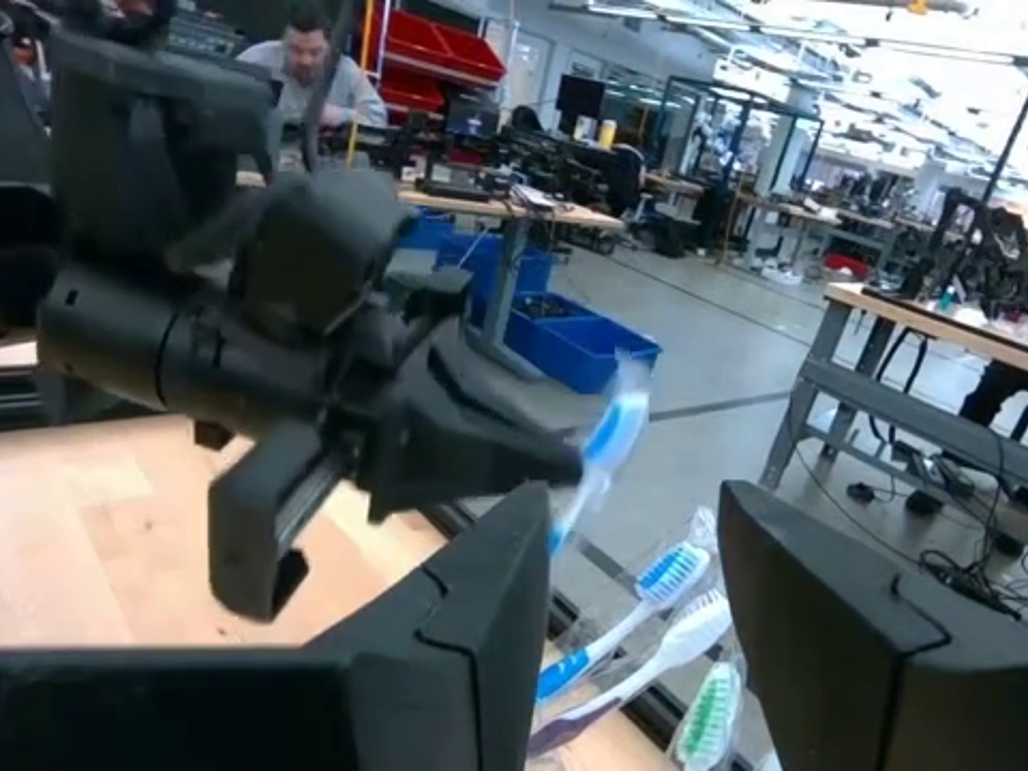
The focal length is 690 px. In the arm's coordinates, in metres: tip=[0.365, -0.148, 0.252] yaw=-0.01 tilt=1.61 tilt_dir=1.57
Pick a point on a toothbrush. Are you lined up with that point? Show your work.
Toothbrush: at (664, 581)
Spot straight below the gripper: below the image
Offset right in the image: about 0.048 m
Offset up in the image: about 0.132 m
Image right, in the arm's axes = (cos(yaw), sin(yaw)) = (cos(-0.01), sin(-0.01)) = (1.000, -0.010)
Image up, in the arm's axes = (-sin(yaw), cos(yaw)) = (0.010, 1.000)
Move = offset right * image right + offset up * image up = 0.048 * (1.000, -0.010) + 0.132 * (0.010, 1.000) = (0.049, 0.132) m
Goal = tip + move = (0.365, -0.148) + (0.049, 0.132) = (0.414, -0.016) m
Length of the move = sqrt(0.049^2 + 0.132^2) = 0.141 m
Lined up (within 0.02 m)? 0.141 >= 0.02, so no
